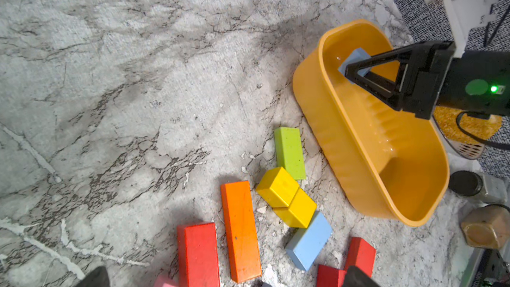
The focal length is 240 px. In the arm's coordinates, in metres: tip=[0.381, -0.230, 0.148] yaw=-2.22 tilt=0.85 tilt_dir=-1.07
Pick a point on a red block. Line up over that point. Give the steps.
Red block: at (198, 264)
Where the gripper would land: (159, 245)
Gap right in the image ≈ 0.026 m
Gap up in the image ≈ -0.013 m
Image right, in the arm's axes = (cos(yaw), sin(yaw)) = (cos(-2.22), sin(-2.22)) = (-0.605, -0.797)
Image up, in the arm's axes = (-sin(yaw), cos(yaw)) = (0.797, -0.605)
Move = gap right * image right + gap up * image up = 0.026 * (-0.605, -0.797) + (-0.013) * (0.797, -0.605) = (-0.026, -0.013) m
Goal = tip + move = (0.381, -0.230) + (-0.026, -0.013) = (0.355, -0.243) m
Distance to move = sqrt((-0.026)^2 + (-0.013)^2) = 0.029 m
Lined up before moving (within 0.02 m)? 0.029 >= 0.02, so no
